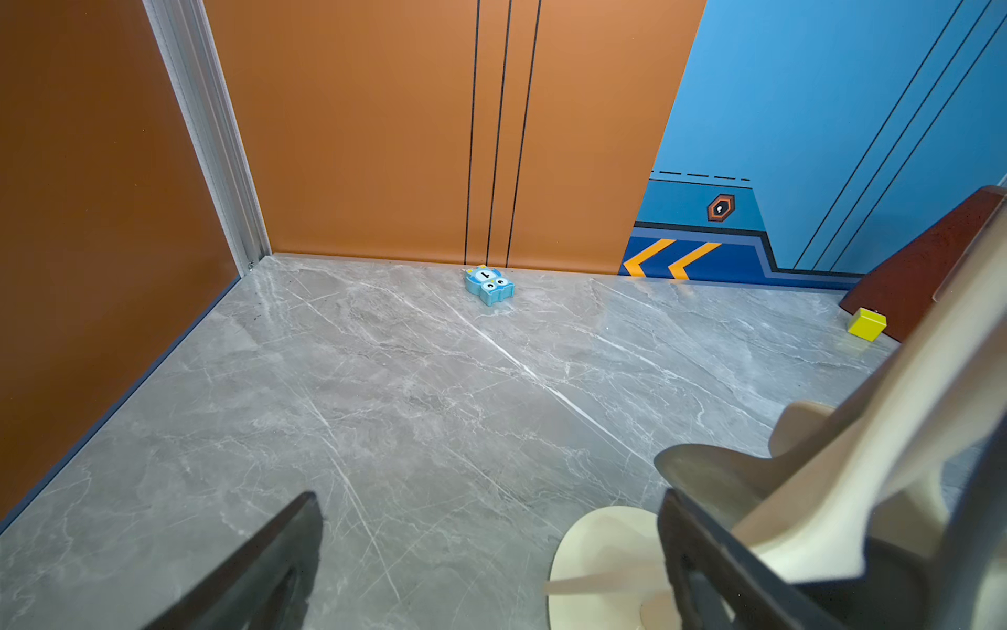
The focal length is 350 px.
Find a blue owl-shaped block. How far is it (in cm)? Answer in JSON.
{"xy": [484, 281], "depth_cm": 50.0}
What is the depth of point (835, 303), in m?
0.586
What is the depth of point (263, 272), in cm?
49.0
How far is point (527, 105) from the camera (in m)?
0.483
